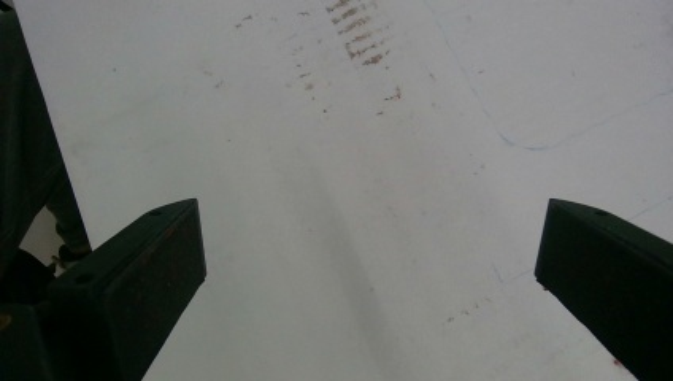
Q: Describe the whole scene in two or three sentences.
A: Two dark gripper fingers reach in from the left and right over a flat, pale surface. The surface has brown scuff marks near the top, a faint grey smudge and some thin blue lines on the right. Dark shapes are visible past the surface's edge on the left.
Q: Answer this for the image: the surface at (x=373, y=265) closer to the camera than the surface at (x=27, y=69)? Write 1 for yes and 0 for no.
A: 1
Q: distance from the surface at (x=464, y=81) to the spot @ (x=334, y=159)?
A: 11.9 centimetres
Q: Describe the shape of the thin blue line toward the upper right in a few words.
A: Mostly straight with a rounded corner
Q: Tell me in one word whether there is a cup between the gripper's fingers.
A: No
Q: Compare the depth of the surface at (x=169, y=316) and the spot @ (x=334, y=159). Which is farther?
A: The spot @ (x=334, y=159)
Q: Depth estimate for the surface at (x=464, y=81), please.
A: 26.8 centimetres
